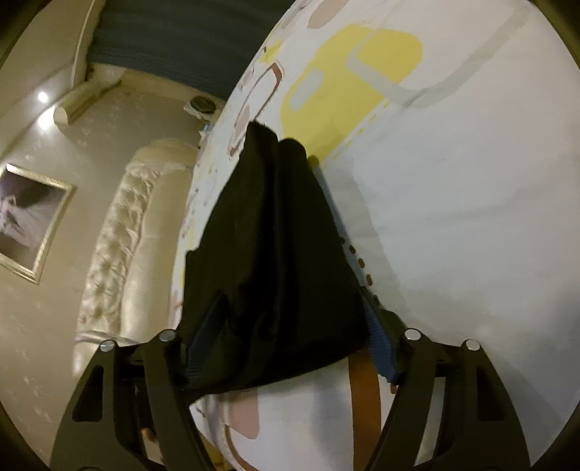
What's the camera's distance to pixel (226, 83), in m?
Close to 2.266 meters.
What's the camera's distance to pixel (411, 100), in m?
Close to 0.108 meters.
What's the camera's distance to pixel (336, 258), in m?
Close to 0.122 meters.
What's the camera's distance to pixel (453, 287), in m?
Close to 0.074 meters.
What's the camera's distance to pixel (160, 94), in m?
Close to 2.260 meters.
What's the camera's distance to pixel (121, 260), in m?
Close to 1.009 meters.
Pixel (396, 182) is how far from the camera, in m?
Estimated at 0.112 meters.
